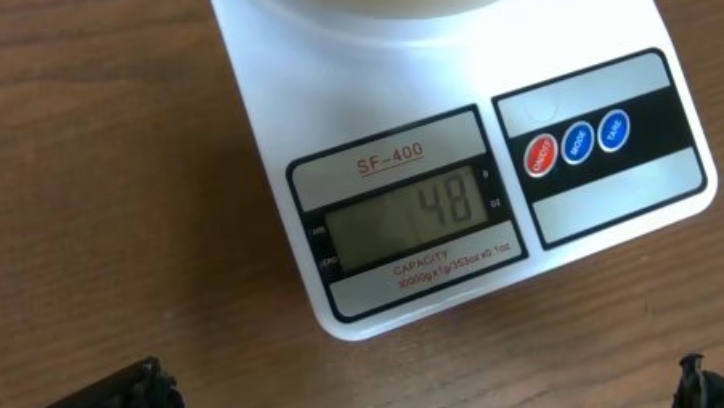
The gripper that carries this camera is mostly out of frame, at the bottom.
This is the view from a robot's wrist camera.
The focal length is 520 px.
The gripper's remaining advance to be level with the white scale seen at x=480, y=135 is 9.8 cm.
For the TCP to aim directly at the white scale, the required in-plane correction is 1.8 cm right and 1.9 cm up.
